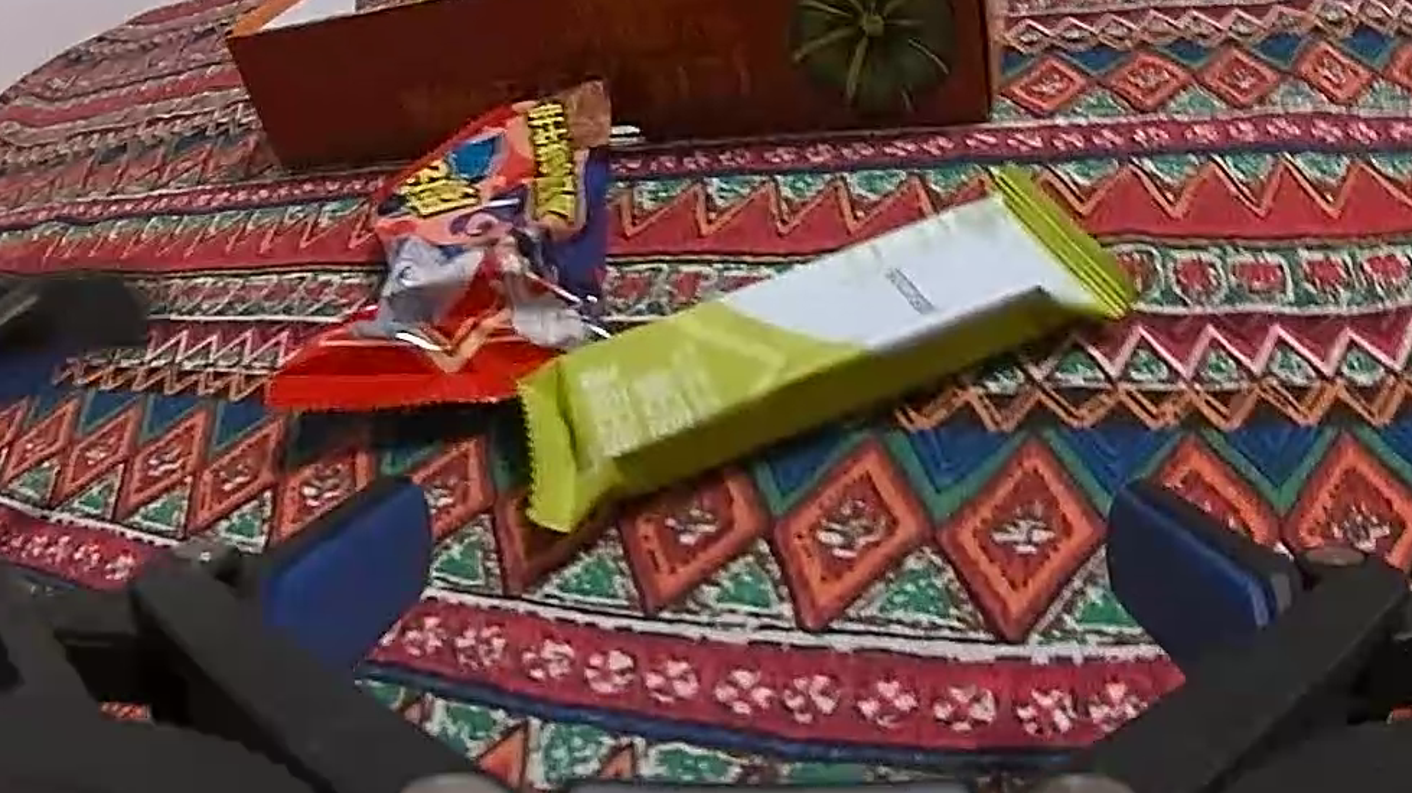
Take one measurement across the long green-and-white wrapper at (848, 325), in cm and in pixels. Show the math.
True span ≈ 14.7 cm
Edge pixels: (529, 449), (1086, 233)
Apparent span = sqrt((1086 - 529)^2 + (449 - 233)^2) = 597 px
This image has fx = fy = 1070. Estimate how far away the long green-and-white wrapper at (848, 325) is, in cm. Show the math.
Distance from the camera = focal length * true span / apparent span = 1070 * 14.7 / 597 = 26.3 cm
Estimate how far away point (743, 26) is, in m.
0.364
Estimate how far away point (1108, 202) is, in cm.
30.6
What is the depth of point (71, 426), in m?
0.315
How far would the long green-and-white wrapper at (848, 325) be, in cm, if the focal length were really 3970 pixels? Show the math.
Distance from the camera = focal length * true span / apparent span = 3970 * 14.7 / 597 = 97.8 cm
